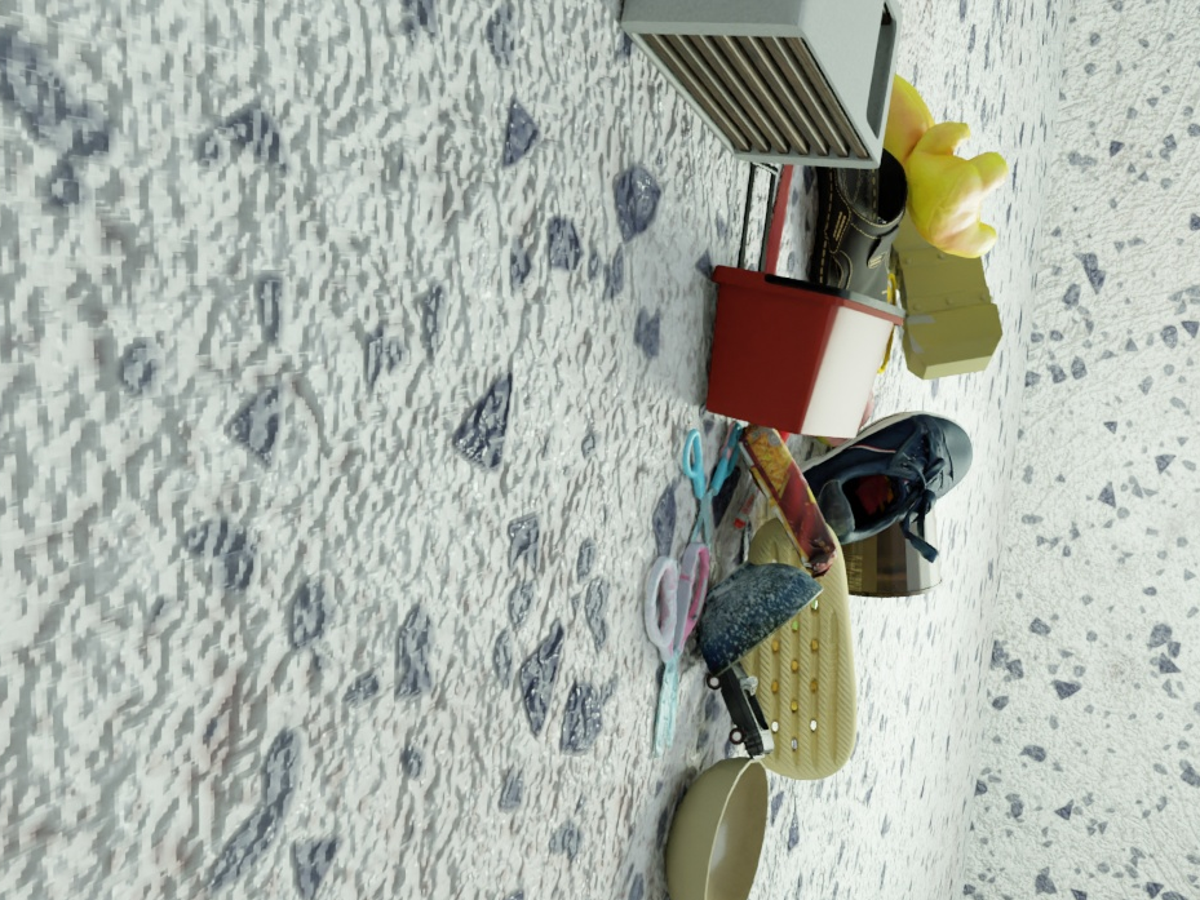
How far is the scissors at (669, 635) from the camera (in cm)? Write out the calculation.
Edge pixels: (703, 542), (654, 753)
True size parallel to the image plane ≈ 16.4 cm
Apparent size = √((703 − 654)² + (753 − 542)²) = 217 px
Focal length ≈ 1190 px
Distance from the camera = focal length × true size / apparent size = 1190 × 16.4 / 217 = 89.9 cm
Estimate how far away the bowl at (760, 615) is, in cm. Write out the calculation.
Edge pixels: (699, 650), (804, 569)
True size parallel to the image plane ≈ 10.9 cm
Apparent size = √((804 − 699)² + (650 − 569)²) = 133 px
Distance from the camera = focal length × true size / apparent size = 1190 × 10.9 / 133 = 97.5 cm
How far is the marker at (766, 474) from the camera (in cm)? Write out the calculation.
Edge pixels: (748, 426), (797, 520)
True size parallel to the image plane ≈ 9.5 cm
Apparent size = √((797 − 748)² + (520 − 426)²) = 106 px
Distance from the camera = focal length × true size / apparent size = 1190 × 9.5 / 106 = 106.7 cm
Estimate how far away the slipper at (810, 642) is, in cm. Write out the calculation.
Edge pixels: (775, 514), (797, 779)
True size parallel to the image plane ≈ 24.7 cm
Apparent size = √((797 − 775)² + (779 − 514)²) = 266 px
Distance from the camera = focal length × true size / apparent size = 1190 × 24.7 / 266 = 110.5 cm
